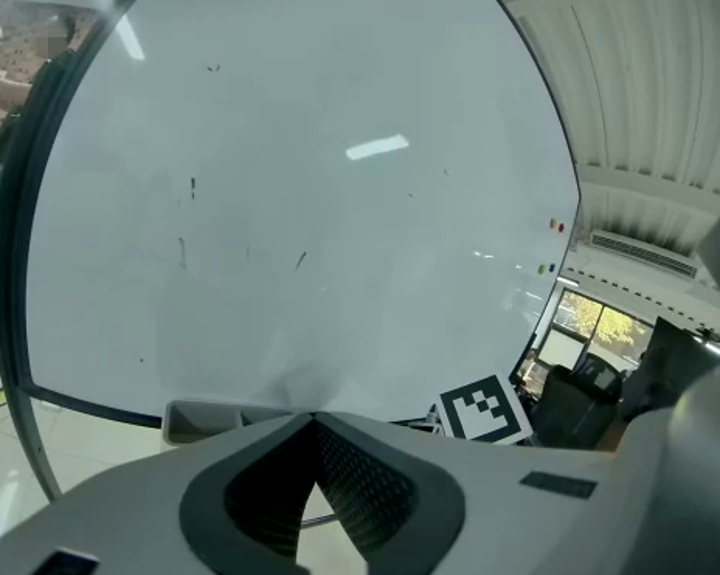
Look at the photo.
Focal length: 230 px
Given the spot at pixel (522, 358) and the spot at pixel (284, 124), return the one closer to the camera.
spot at pixel (284, 124)
Can you measure the spot at pixel (284, 124) to the spot at pixel (348, 471) in cm? Just the number.
25.1
In terms of depth, which comes first from the camera: the spot at pixel (348, 471) or the spot at pixel (491, 301)?
spot at pixel (348, 471)
